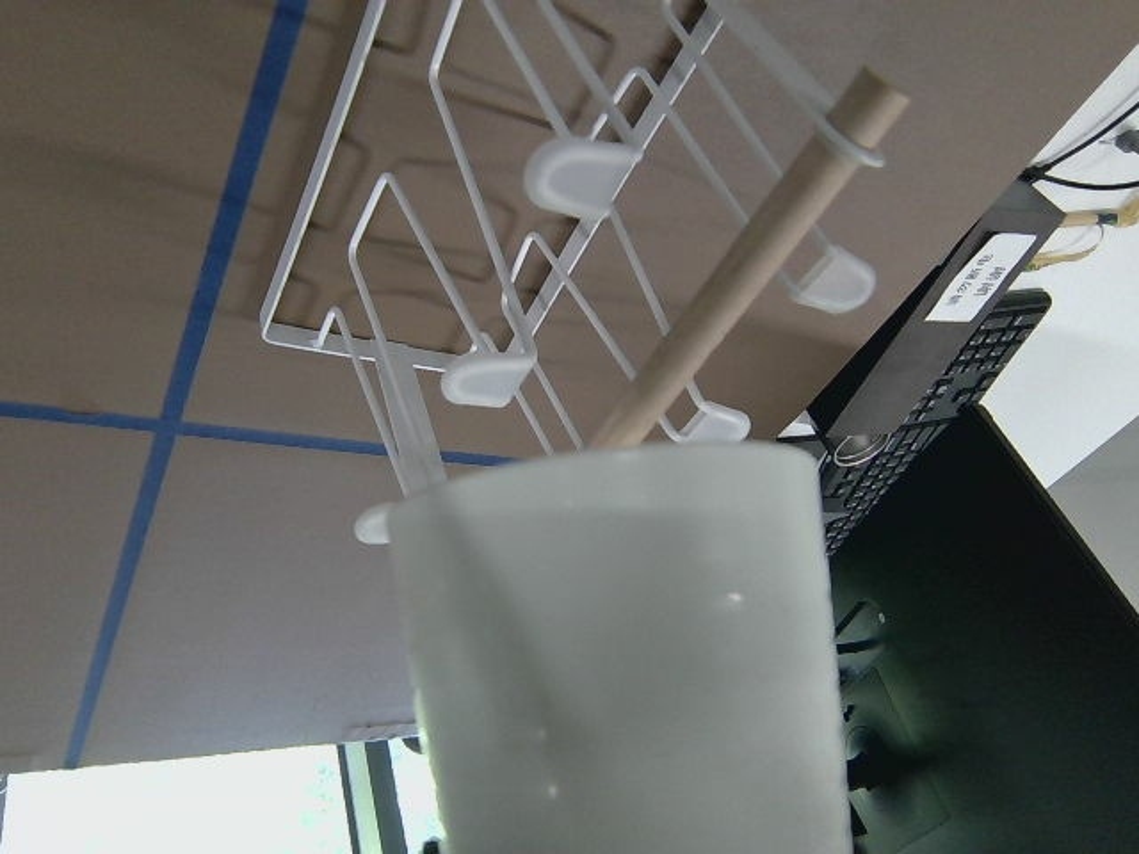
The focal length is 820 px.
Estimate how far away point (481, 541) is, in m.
0.118
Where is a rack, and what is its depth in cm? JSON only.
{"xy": [575, 177], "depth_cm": 19.3}
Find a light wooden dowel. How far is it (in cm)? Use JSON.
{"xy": [867, 107], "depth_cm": 18.7}
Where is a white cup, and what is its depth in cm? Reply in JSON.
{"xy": [618, 609], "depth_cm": 11.2}
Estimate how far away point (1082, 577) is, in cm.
51.4
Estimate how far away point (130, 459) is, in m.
0.428
